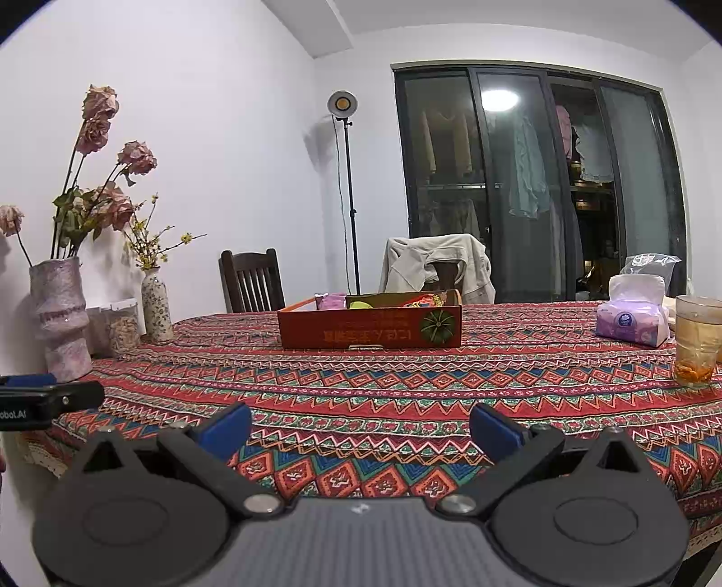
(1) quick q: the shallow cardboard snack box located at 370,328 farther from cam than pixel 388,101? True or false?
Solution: False.
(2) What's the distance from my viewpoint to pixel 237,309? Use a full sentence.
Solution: The distance between the camera and pixel 237,309 comes out to 1.23 m.
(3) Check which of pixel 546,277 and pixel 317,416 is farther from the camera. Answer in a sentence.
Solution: Between pixel 546,277 and pixel 317,416, the object deeper in the scene is pixel 546,277.
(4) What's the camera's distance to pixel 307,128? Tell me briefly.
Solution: Pixel 307,128 is at a depth of 1.96 m.
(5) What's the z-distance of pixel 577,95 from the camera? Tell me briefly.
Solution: In camera coordinates, pixel 577,95 has a depth of 1.79 m.
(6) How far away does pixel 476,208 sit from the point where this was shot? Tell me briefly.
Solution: The depth of pixel 476,208 is 2.19 m.
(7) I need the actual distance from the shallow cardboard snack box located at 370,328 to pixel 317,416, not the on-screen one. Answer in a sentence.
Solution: The straight-line distance between the shallow cardboard snack box located at 370,328 and pixel 317,416 is 0.25 m.
